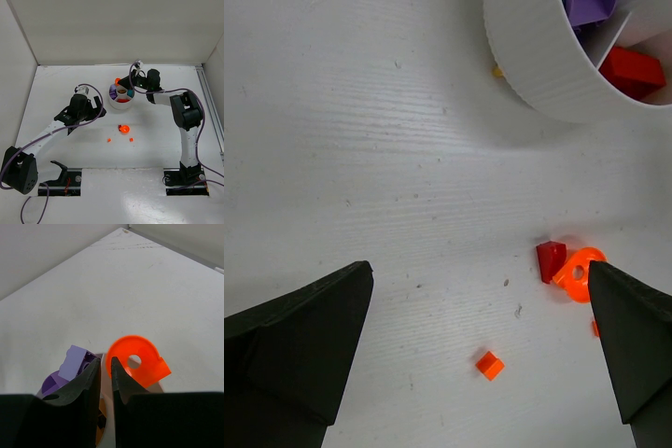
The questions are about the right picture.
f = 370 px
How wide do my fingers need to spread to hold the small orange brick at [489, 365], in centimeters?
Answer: 1.8 cm.
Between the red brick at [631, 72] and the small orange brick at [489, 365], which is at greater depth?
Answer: The small orange brick.
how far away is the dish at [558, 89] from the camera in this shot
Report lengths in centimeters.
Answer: 21.9 cm.
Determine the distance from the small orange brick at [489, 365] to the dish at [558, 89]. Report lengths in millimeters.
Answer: 200 mm.
